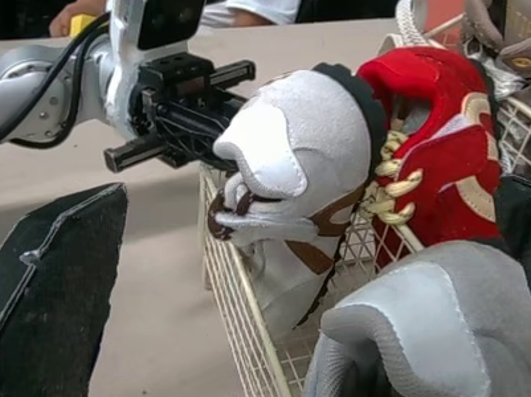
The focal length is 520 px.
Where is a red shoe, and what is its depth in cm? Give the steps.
Location: (437, 172)
Endpoints: (384, 159), (496, 152)
Size in pixels = √((496 − 384)² + (159 − 152)²) = 112 px
True size ≈ 5.1 cm
Distance from the camera = focal length × true size / size in pixels = 520 × 5.1 / 112 = 23.7 cm
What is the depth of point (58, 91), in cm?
33.1
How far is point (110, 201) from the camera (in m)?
0.095
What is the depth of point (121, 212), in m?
0.100
